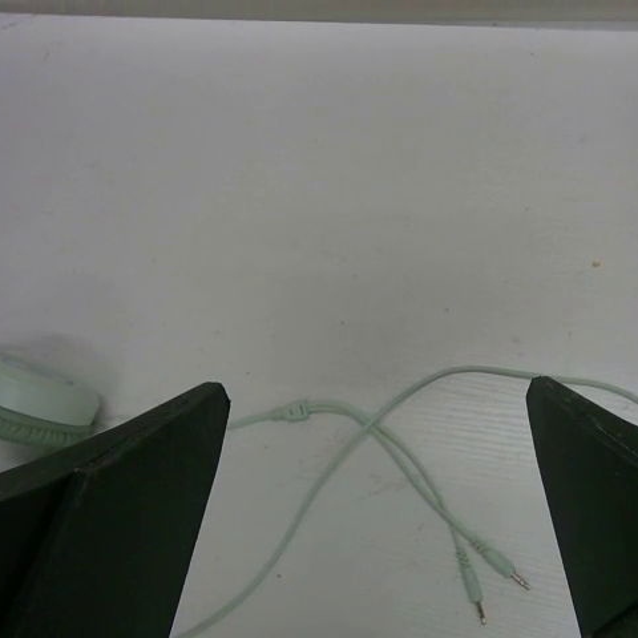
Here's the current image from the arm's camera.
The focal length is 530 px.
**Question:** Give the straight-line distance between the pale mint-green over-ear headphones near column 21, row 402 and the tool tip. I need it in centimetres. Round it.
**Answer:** Around 34cm.

